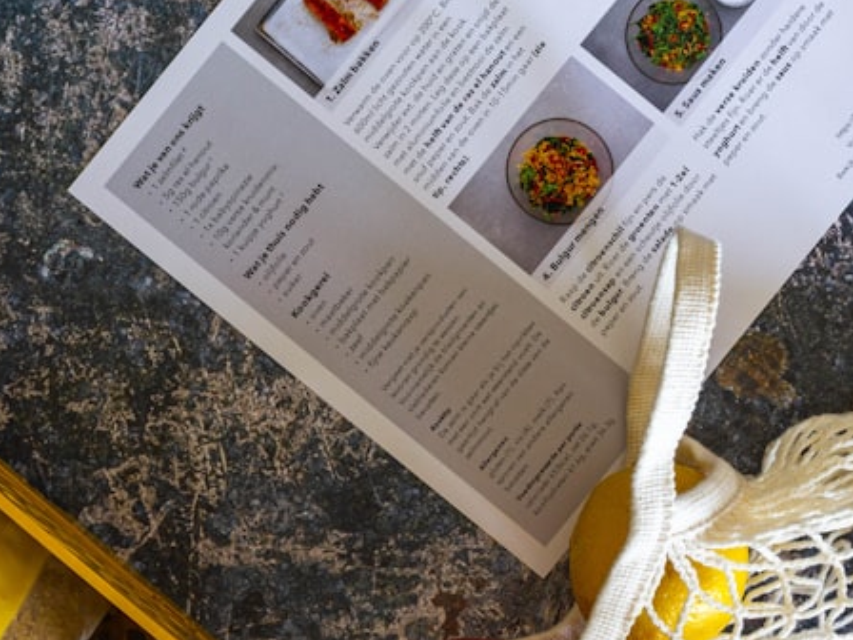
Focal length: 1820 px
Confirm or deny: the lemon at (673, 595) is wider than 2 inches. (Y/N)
Y

